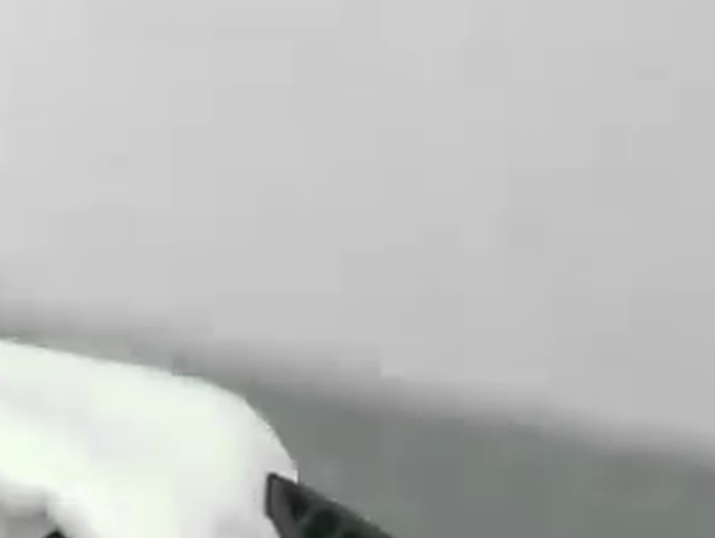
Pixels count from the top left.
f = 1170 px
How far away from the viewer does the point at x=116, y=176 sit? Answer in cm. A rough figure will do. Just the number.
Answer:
51
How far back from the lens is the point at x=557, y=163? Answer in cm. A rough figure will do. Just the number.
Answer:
55
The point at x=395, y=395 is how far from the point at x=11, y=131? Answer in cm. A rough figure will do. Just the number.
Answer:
23
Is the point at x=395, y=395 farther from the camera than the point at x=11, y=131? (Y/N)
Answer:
Y.
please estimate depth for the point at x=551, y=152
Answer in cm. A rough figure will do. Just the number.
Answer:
54
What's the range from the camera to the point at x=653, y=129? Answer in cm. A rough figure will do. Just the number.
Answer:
54
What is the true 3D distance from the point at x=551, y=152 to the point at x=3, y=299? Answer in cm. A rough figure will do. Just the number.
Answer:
26
